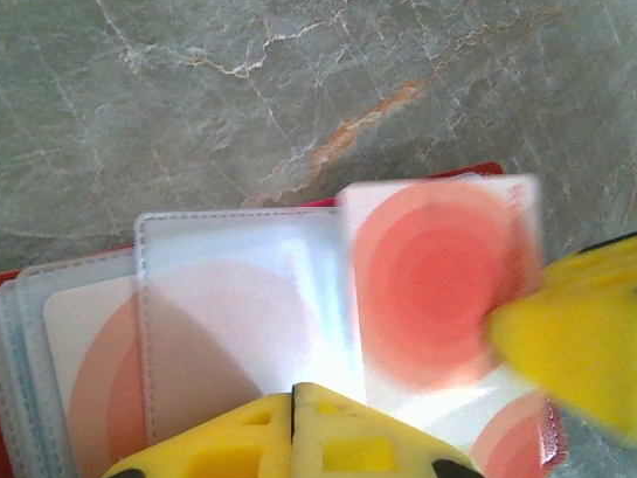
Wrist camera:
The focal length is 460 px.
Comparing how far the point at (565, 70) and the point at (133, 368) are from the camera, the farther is the point at (565, 70).
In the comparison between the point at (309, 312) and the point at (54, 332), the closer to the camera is the point at (54, 332).
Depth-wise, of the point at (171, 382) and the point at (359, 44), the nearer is the point at (171, 382).
